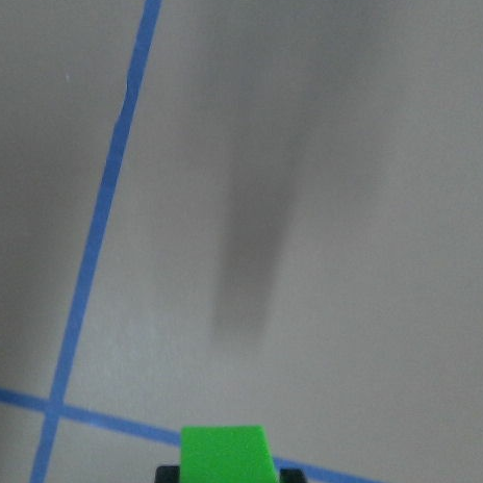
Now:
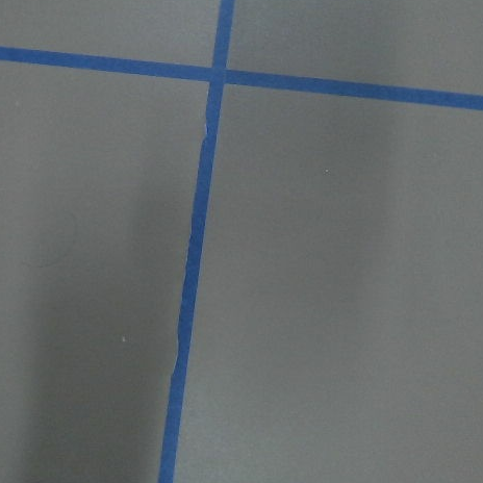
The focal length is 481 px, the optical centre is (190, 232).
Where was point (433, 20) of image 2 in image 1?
out of view
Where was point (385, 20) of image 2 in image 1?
out of view
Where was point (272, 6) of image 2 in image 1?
out of view
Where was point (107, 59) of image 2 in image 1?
out of view
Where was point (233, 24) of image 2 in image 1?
out of view
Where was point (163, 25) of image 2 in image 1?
out of view
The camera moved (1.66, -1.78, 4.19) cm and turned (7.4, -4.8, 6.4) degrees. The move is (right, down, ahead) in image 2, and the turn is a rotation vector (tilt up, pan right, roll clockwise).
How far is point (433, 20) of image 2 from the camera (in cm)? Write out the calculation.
Same point in image 1: out of view, so can't triangulate
Estimated depth ≈ 32.9 cm
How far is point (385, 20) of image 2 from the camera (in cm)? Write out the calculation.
Same point in image 1: out of view, so can't triangulate
Estimated depth ≈ 33.0 cm
